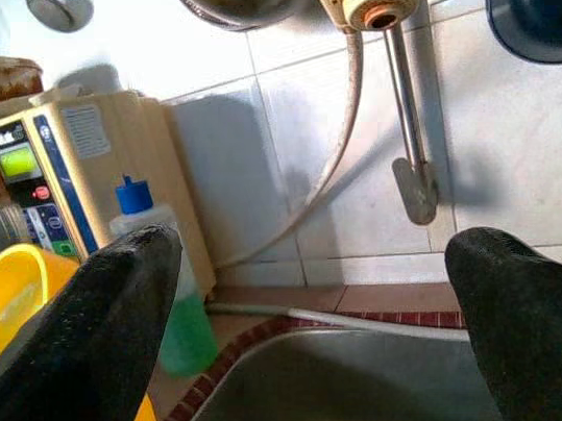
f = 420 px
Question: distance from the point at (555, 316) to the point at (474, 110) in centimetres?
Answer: Approx. 38.2 centimetres

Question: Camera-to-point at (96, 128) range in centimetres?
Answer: Approx. 40.3 centimetres

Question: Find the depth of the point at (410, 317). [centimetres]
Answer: Approx. 42.3 centimetres

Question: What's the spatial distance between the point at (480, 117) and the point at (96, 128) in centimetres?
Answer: Approx. 36.7 centimetres

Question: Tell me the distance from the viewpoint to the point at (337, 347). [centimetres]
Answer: Approx. 44.2 centimetres

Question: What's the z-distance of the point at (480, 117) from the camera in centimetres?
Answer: Approx. 40.2 centimetres

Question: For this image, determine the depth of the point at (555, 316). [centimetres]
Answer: Approx. 6.5 centimetres

